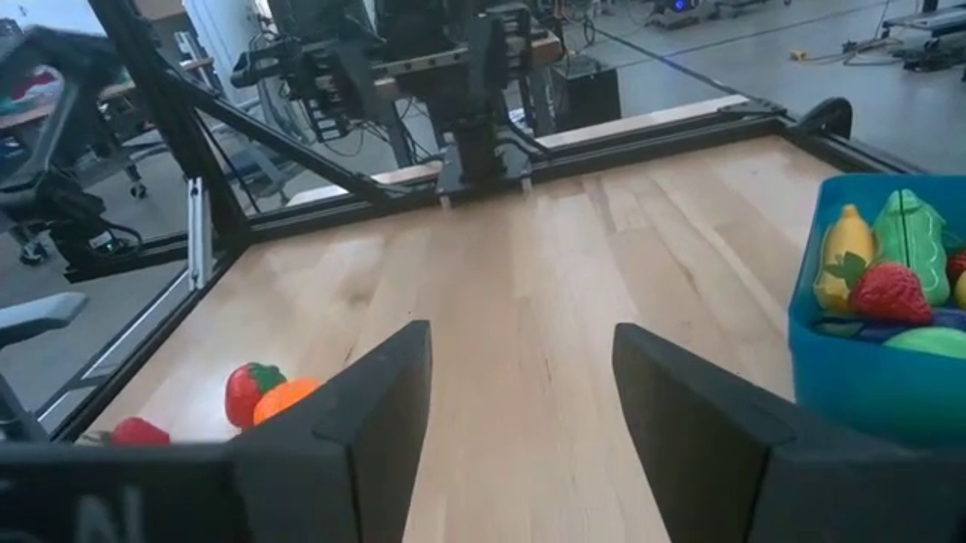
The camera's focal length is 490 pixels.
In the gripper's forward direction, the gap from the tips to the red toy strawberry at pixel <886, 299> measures 6 in.
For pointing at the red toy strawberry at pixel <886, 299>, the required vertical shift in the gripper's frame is down.
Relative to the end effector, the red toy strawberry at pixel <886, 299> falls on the right.
